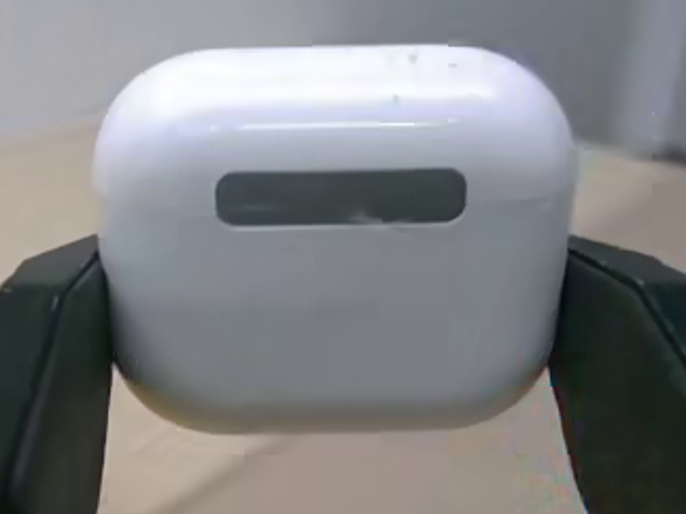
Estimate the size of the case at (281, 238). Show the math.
Actual span ≈ 4.7 cm
Edges: (99, 242), (569, 234)
Span in pixels = √((569 − 99)² + (242 − 234)²) = 470 px
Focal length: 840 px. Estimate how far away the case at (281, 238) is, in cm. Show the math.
Depth = focal length × actual span / span in pixels = 840 × 4.7 / 470 = 8.4 cm
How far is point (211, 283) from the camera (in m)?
0.08
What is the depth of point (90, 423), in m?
0.08
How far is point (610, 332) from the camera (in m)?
0.08
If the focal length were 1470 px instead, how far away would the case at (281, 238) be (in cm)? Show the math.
Depth = focal length × actual span / span in pixels = 1470 × 4.7 / 470 = 14.7 cm
